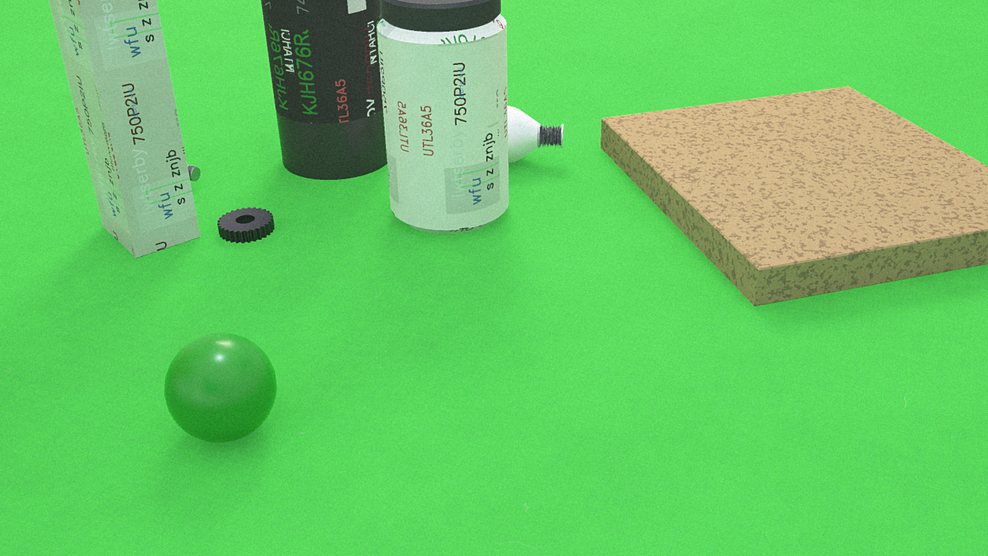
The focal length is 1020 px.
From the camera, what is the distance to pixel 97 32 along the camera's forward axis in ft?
1.726

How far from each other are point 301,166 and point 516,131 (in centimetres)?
14.5

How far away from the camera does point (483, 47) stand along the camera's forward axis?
0.554m

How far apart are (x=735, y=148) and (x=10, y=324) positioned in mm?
438

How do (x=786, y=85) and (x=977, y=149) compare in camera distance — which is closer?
(x=977, y=149)

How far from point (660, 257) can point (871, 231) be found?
11.4 cm

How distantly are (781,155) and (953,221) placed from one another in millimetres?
118

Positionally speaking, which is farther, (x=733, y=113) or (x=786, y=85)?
(x=786, y=85)

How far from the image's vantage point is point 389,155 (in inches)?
23.65

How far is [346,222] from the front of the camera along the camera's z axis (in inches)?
24.59

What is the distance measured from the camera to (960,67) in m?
0.847

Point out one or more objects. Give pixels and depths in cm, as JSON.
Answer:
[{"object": "box", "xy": [807, 190], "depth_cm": 59.8}, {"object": "ball", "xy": [220, 387], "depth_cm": 41.8}]

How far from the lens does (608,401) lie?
46.5 cm

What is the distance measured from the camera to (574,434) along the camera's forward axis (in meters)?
0.446

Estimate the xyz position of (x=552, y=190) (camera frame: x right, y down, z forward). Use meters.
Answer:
(0.038, -0.057, 0.659)

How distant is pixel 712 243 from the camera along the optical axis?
56.8 centimetres

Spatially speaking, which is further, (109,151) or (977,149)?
(977,149)

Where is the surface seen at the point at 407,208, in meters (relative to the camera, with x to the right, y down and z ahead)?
(-0.051, -0.041, 0.603)
